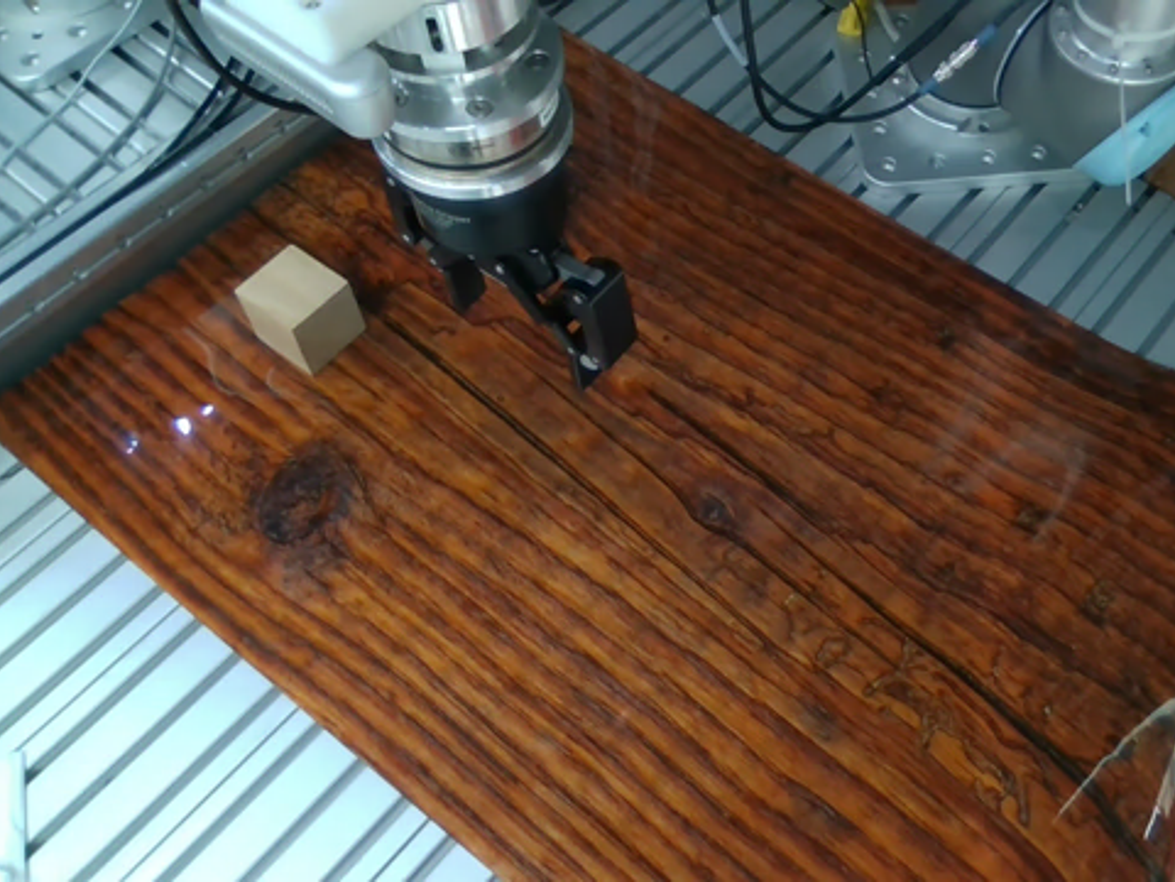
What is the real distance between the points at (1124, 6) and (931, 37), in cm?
20.9
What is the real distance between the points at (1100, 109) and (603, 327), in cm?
49.3
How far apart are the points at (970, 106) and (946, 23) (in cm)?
8.3
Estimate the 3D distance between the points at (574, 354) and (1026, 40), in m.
0.51
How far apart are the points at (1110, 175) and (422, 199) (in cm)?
58.7
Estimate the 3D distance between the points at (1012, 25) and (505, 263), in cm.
53.3
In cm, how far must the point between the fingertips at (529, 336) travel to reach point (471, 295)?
4.4
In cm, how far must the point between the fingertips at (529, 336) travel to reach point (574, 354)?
6.7
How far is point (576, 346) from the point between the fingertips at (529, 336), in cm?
7.3
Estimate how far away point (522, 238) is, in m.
0.53
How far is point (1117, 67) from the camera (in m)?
0.82
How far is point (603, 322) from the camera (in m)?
0.56
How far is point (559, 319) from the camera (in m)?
0.58
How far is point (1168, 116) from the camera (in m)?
0.84
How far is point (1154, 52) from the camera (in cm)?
81.1
